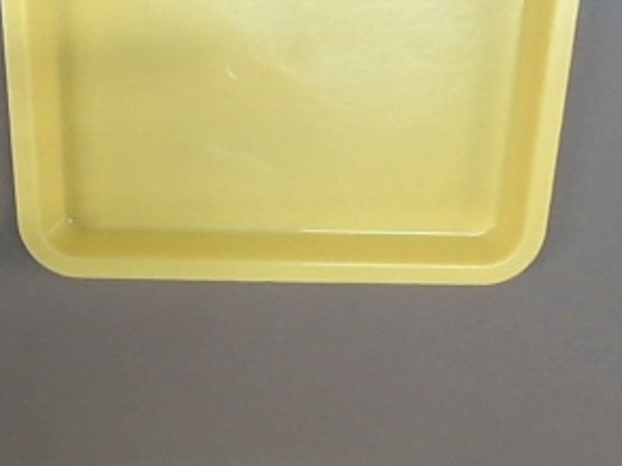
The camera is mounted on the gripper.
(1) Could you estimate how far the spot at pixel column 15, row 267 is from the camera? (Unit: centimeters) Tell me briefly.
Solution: Somewhere near 54.5 centimetres.
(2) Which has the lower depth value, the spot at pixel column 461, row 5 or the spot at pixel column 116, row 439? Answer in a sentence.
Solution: The nearer one is the spot at pixel column 461, row 5.
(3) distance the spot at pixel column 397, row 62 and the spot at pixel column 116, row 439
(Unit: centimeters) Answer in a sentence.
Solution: The distance is about 33.0 centimetres.
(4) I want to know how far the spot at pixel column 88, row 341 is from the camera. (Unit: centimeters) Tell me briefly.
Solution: Roughly 56.5 centimetres.
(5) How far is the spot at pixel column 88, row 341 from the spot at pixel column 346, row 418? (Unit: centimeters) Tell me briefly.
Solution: Roughly 19.1 centimetres.
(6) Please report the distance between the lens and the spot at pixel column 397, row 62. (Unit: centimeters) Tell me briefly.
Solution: Maybe 51.8 centimetres.
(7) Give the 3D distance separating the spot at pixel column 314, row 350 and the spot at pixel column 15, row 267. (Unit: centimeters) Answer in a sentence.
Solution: I get 21.1 centimetres.
